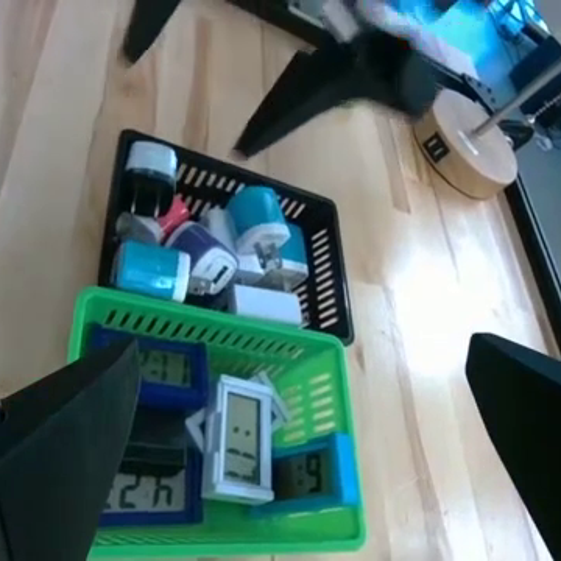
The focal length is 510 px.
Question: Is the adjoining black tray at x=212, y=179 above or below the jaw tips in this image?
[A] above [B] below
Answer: A

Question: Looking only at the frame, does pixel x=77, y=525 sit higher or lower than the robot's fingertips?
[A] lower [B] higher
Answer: A

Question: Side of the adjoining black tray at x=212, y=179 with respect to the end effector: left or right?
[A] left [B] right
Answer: A

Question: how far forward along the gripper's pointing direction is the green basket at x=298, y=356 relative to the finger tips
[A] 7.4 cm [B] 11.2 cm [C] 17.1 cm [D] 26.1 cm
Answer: C

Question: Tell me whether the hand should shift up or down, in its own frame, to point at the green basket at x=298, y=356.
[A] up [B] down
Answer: B

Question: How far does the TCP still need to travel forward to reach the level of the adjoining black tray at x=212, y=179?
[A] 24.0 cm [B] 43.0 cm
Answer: A

